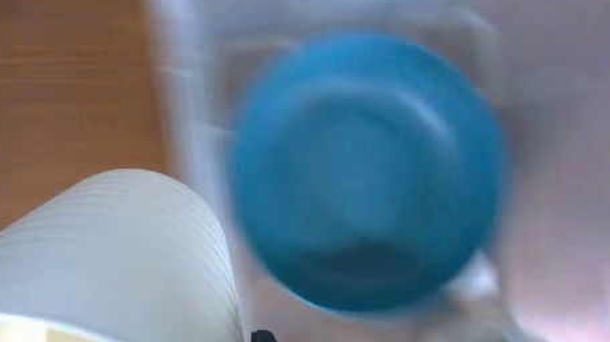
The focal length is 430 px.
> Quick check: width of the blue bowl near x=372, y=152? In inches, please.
Around 7.8 inches across.
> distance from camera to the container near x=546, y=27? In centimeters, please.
Looks like 37.9 centimeters.
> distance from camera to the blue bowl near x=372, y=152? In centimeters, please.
Its depth is about 35.7 centimeters.
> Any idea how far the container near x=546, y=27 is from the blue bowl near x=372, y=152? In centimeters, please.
Looks like 20.0 centimeters.
